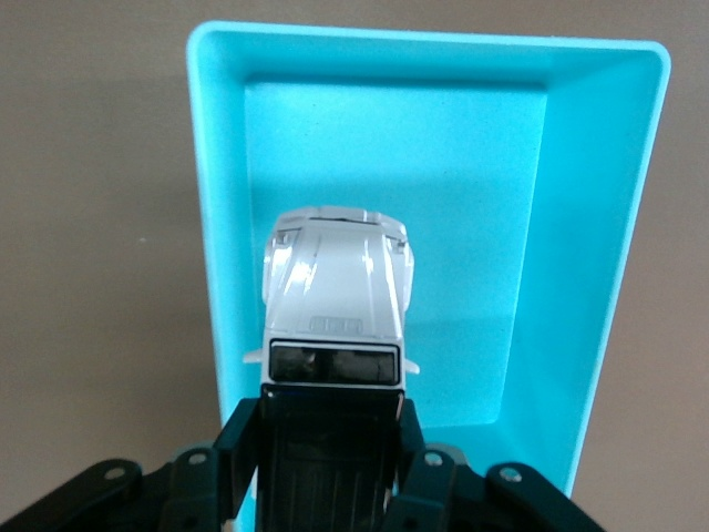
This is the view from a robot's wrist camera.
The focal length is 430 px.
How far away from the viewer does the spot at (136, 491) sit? The depth is 4.2 inches.
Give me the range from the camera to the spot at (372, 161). Roughly 12.4 inches from the viewpoint.
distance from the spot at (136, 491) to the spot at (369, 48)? Roughly 8.4 inches in a straight line.
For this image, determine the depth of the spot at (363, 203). Roughly 12.7 inches.
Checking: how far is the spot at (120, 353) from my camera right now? Somewhere near 13.5 inches.
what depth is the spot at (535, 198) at I'd estimate 13.0 inches.
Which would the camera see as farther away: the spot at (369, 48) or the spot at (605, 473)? The spot at (605, 473) is the farther one.
